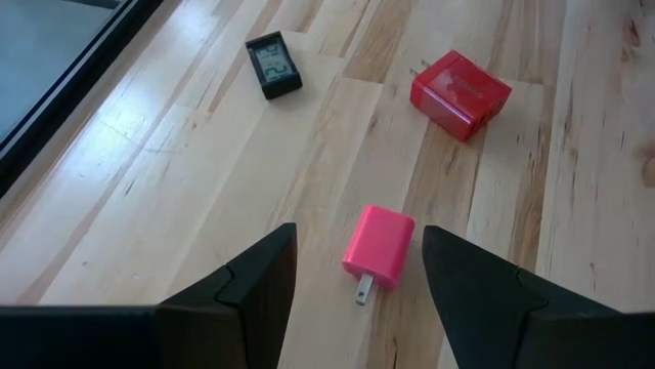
The red block at pixel x=462, y=92 is how far from the camera? Don't use digits.
twenty-four centimetres
What's the distance from my viewpoint to the pink plug-in charger at pixel x=379, y=249? Don't use digits.
nineteen centimetres
Which of point x=253, y=62 and point x=506, y=281 is at the front, depth-wise?
point x=506, y=281
camera to point x=477, y=275 distance pls
Don't use digits.
seven centimetres
What's the range from the camera to point x=335, y=316? Don't use digits.
twenty-one centimetres
How far does point x=275, y=243 lie from the point of view of this shot? Don't use digits.
nine centimetres
What's the length of the vector from point x=335, y=316 to the red block at pixel x=462, y=92? Don't use digits.
eighteen centimetres
